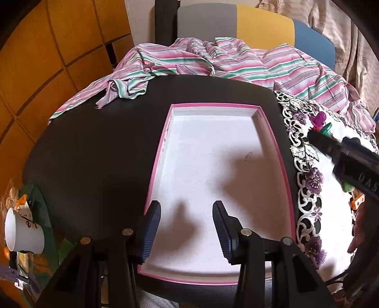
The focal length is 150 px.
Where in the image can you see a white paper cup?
(23, 230)

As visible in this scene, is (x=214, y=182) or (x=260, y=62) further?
(x=260, y=62)

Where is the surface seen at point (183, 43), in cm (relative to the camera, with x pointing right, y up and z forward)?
(-1.7, 74.9, 65.5)

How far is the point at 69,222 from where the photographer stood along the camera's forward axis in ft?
0.627

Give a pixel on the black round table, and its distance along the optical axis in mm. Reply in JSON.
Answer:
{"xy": [94, 154], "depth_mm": 269}

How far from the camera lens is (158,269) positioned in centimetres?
14.8

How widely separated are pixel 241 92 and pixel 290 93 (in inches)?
13.00

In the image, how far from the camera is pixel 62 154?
0.937 feet

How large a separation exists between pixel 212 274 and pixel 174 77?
0.509 m

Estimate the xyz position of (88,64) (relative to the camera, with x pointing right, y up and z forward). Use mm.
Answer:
(-604, 627, 584)

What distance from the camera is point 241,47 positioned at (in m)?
0.500

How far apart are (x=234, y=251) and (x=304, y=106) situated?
0.471m

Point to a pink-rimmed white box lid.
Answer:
[272,132]

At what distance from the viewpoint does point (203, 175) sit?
0.216 metres

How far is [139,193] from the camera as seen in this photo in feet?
0.699

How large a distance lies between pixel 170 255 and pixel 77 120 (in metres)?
0.466

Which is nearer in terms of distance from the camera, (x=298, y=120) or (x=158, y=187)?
(x=158, y=187)

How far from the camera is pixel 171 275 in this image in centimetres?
14.2

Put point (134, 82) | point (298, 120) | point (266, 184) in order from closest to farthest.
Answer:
point (266, 184) < point (298, 120) < point (134, 82)

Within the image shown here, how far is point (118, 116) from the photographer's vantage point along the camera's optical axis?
12.94 inches
